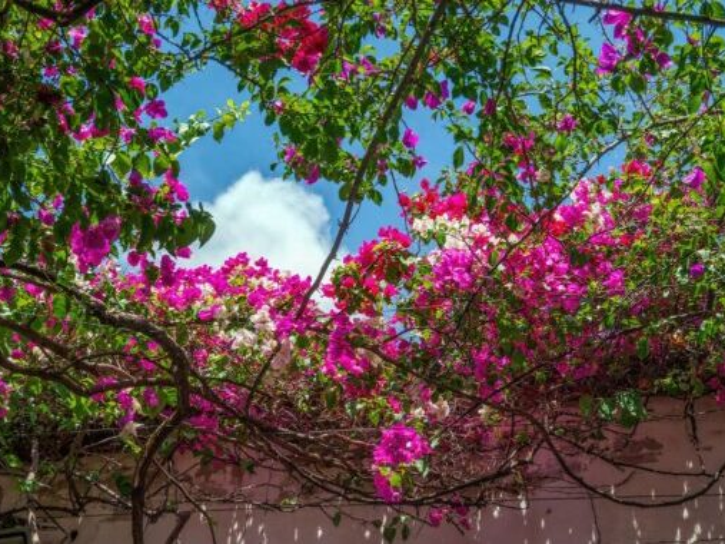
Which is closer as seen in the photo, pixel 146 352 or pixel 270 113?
pixel 270 113

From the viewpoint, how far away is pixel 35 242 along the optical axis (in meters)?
2.45

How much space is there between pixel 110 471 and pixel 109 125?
2.65 meters

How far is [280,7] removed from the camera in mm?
2548

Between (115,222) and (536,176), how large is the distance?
1449mm

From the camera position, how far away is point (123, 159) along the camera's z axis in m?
2.42

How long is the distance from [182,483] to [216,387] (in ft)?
2.98

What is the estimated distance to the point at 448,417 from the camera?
3.70 m

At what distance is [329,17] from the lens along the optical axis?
273 centimetres

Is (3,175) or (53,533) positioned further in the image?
(53,533)

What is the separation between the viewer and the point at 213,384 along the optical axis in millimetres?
3570

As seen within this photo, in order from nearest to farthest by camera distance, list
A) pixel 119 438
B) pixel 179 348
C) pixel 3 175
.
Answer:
pixel 3 175
pixel 179 348
pixel 119 438

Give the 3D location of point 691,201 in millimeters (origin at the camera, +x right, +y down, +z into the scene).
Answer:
(1252, -269, 3413)

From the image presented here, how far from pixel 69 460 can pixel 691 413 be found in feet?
8.96

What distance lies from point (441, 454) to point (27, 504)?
199cm

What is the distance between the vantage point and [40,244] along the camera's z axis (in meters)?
2.53

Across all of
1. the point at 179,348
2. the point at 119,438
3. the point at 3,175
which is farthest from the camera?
the point at 119,438

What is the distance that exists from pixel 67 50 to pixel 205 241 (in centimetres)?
70

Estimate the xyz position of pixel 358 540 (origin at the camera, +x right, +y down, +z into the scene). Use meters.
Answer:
(-0.02, 1.15, 3.87)

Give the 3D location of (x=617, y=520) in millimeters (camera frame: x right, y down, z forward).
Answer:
(972, 947, 3426)

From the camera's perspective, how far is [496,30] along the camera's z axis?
2767 mm

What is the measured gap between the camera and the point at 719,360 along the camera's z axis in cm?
312
